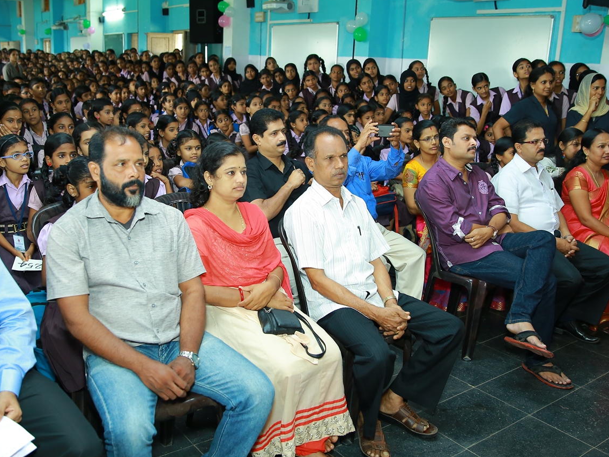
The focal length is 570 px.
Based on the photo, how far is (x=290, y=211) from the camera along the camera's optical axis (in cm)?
245

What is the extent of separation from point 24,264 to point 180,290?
1.01 metres

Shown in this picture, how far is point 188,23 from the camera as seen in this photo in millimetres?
14455

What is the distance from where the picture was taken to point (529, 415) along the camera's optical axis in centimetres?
258

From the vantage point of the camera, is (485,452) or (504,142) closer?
(485,452)

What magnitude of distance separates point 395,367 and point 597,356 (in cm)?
117

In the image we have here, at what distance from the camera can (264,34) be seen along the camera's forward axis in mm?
11481

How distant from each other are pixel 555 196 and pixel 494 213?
575 mm

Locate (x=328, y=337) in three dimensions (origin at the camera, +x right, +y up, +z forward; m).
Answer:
(0.09, -0.42, 2.18)

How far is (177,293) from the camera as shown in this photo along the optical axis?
197 cm

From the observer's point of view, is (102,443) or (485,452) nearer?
(102,443)

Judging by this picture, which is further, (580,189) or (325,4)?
(325,4)

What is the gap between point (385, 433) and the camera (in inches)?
94.8

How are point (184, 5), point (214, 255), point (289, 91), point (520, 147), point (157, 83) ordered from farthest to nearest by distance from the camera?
point (184, 5)
point (157, 83)
point (289, 91)
point (520, 147)
point (214, 255)

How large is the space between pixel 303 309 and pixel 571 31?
600cm

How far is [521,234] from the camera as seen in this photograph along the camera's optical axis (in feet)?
10.3

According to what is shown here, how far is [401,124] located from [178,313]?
296 centimetres

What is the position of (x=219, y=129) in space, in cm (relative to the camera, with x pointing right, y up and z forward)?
(-82, 96, 546)

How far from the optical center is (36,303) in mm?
2197

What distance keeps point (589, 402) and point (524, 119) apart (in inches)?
63.5

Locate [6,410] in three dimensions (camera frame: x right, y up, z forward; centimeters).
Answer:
(-83, -51, 155)

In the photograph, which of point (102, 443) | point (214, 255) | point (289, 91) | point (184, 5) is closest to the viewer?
point (102, 443)

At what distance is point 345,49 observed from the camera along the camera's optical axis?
9.71 m
